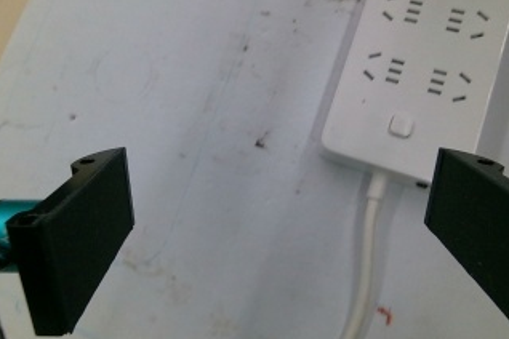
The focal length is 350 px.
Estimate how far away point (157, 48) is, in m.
0.28
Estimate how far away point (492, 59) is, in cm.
20.5
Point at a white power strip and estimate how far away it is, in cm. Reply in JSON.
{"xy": [408, 107], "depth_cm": 20.7}
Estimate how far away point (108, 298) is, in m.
0.25
